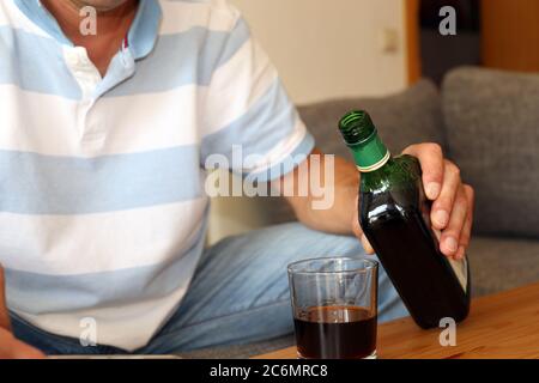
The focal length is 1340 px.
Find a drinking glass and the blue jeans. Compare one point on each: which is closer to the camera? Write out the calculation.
Drinking glass: pixel (334, 308), depth ≈ 135.1 cm
Blue jeans: pixel (235, 295), depth ≈ 183.6 cm
Comparison: 135.1 < 183.6
Answer: drinking glass
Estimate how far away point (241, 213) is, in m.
2.498
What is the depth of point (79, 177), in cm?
167.5
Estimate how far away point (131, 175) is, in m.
1.712
